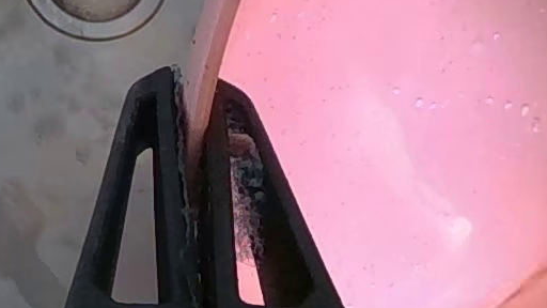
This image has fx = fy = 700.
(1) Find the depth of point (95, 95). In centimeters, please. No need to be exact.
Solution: It's about 51 centimeters away.
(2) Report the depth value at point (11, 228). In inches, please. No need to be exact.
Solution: Point (11, 228) sits about 18 inches away.
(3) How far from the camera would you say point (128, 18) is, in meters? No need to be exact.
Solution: Around 0.53 meters.
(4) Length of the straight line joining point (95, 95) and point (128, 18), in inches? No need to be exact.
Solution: It's about 3 inches.
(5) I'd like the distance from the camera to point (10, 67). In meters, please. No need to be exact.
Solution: I'd estimate 0.49 meters.
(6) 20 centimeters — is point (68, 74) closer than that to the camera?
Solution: No
